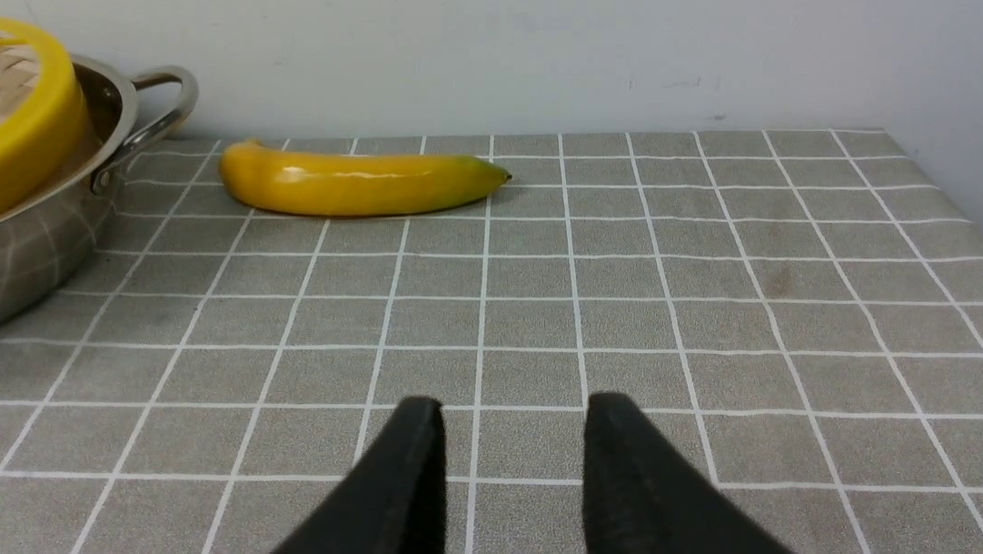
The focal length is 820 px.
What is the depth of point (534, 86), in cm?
58.0
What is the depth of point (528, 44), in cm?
56.2
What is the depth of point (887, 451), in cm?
34.0
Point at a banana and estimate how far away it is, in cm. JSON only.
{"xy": [362, 180], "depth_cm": 47.9}
